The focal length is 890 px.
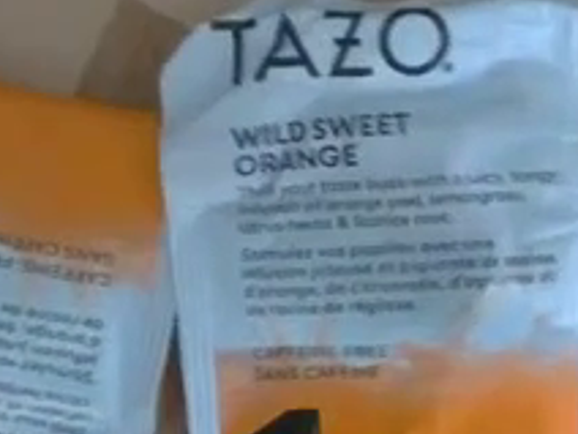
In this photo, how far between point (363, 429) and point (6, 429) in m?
0.061

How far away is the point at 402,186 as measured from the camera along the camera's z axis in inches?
5.54

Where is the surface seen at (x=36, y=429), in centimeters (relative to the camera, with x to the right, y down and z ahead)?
(-4.2, 3.6, 15.5)

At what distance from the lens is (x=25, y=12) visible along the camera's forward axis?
0.155 metres

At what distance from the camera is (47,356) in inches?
6.05

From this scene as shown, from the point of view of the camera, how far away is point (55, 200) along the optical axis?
15.2cm

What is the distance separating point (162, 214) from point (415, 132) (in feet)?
0.141

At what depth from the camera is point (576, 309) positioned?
135mm

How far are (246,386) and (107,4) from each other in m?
0.066

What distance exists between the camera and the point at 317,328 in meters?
0.144

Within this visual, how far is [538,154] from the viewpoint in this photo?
0.449 ft

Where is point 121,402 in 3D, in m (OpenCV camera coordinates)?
(-0.028, 0.031, 0.152)

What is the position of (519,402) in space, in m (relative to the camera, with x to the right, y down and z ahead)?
(0.037, 0.030, 0.137)

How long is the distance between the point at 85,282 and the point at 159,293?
0.013 metres

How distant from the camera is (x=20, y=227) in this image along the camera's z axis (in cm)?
15.4

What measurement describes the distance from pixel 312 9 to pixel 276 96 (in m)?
0.014

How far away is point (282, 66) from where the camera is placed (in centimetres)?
14.2

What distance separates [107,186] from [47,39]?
1.03 inches
